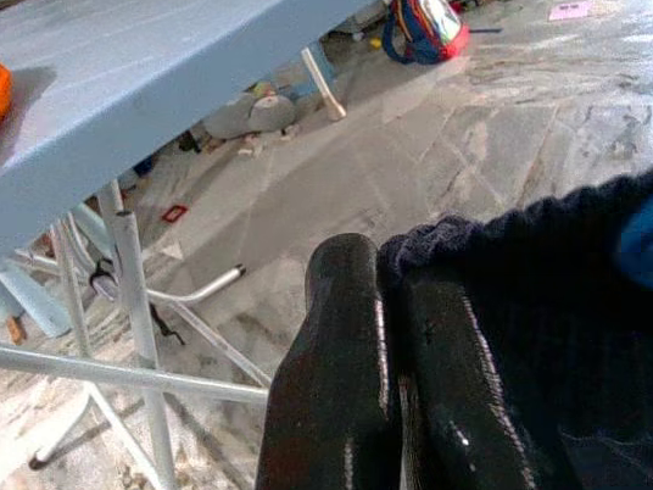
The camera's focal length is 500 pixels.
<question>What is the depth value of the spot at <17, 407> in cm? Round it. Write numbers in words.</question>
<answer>one hundred twenty-four centimetres</answer>
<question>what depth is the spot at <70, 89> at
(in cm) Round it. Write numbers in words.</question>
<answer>thirty-nine centimetres</answer>
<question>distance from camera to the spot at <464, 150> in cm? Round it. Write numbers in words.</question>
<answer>one hundred forty centimetres</answer>
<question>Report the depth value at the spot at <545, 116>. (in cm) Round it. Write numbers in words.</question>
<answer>one hundred forty centimetres</answer>
